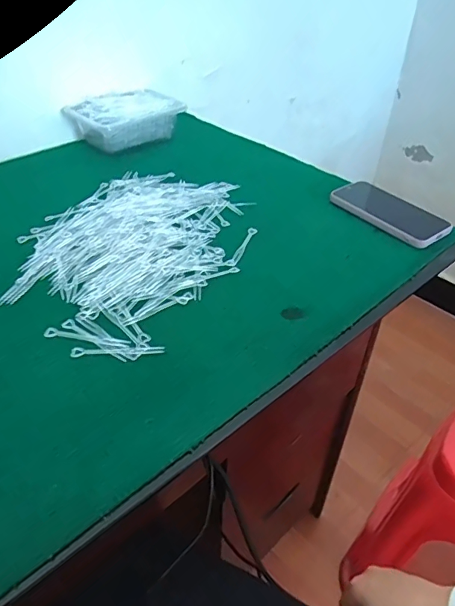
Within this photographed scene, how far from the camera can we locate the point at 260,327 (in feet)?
1.60

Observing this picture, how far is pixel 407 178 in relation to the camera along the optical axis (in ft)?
5.09

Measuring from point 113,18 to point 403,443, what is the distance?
1.22 metres

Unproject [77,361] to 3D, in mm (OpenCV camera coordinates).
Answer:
(-140, 55, 444)

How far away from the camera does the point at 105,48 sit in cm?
105.2

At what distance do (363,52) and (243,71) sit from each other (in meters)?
0.34

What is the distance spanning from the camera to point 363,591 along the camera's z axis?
45.6 cm

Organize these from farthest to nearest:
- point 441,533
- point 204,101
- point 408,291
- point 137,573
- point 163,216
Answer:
point 204,101, point 441,533, point 163,216, point 408,291, point 137,573

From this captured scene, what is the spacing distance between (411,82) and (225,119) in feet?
1.94

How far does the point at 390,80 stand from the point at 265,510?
1.20 meters

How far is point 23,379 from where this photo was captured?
432 millimetres

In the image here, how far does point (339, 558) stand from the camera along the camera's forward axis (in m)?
0.98

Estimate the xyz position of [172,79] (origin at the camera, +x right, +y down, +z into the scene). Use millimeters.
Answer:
(-128, -520, 1105)

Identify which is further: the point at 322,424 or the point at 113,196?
the point at 322,424

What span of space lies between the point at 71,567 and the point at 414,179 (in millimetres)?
1481

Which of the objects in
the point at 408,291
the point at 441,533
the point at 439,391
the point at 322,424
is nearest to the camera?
the point at 408,291

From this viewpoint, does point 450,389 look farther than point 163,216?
Yes

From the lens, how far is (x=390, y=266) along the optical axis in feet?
1.80

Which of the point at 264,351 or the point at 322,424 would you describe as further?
the point at 322,424

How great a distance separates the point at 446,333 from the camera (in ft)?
5.01

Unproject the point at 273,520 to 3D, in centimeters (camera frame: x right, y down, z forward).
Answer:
(8.5, 40.1, 87.9)

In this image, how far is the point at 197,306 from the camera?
1.657 ft

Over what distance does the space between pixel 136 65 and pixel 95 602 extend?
104.0 cm
